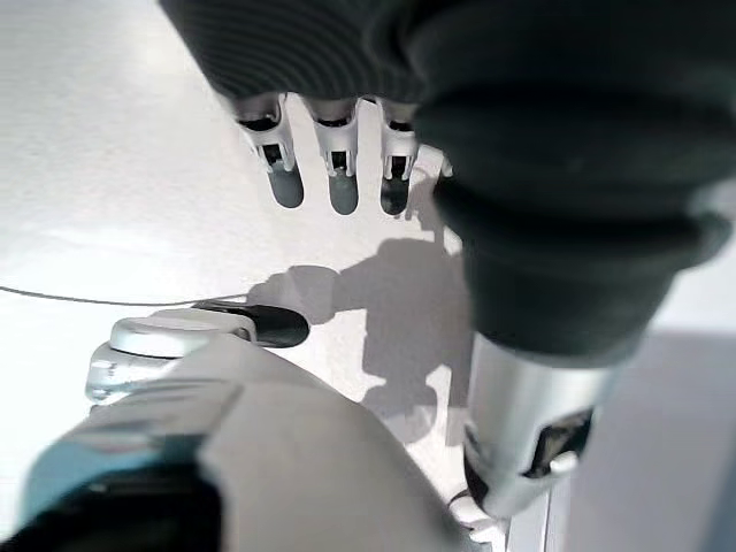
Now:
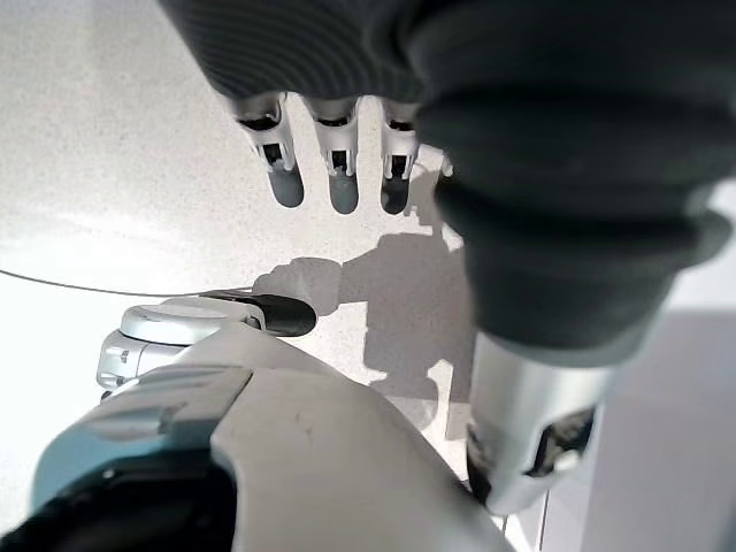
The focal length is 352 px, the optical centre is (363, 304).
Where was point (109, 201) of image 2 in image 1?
[97, 216]
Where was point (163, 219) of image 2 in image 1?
[152, 232]
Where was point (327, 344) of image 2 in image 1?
[321, 353]
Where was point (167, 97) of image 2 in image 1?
[152, 110]
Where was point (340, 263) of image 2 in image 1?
[337, 271]
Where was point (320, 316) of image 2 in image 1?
[313, 326]
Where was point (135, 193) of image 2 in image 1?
[123, 207]
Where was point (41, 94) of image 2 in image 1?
[27, 112]
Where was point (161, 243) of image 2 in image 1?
[151, 256]
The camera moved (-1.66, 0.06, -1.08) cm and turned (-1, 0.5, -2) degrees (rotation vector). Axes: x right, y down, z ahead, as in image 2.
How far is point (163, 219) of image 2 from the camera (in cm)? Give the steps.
Match in image 1: (152, 232)
Lens distortion: small
Corrected for the turn = (152, 232) rotated by (1, -0.5, 2) degrees = (150, 218)
Shift in x = 150 - 163 = -13 px
Pixels from centre = 150 - 363 = -213 px
Depth = (focal length * move right - pixels from centre * move ahead) / shift = (352 * (-1.66) - (-213) * (-1.08)) / (-13) = (-584.32 - 230.04) / (-13) = -814.36 / (-13) = 62.6 cm
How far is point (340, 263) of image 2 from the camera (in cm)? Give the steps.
Match in image 1: (337, 271)
Lens distortion: small
Corrected for the turn = (337, 271) rotated by (1, -0.5, 2) degrees = (335, 264)
Shift in x = 335 - 340 = -5 px, too small to triangulate
Depth ~ 71.0 cm
